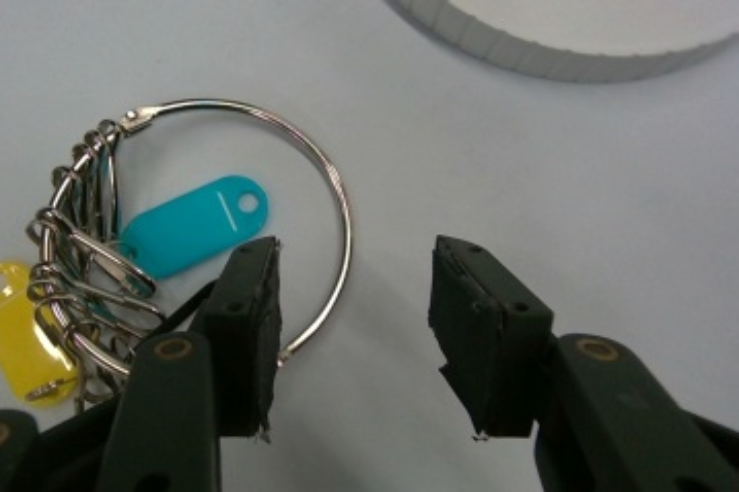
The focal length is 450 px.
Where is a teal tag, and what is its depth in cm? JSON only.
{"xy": [208, 221], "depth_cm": 14.0}
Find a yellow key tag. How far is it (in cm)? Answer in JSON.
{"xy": [38, 369], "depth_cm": 13.2}
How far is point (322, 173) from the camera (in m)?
0.145
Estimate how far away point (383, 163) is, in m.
0.146
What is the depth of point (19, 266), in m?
0.139
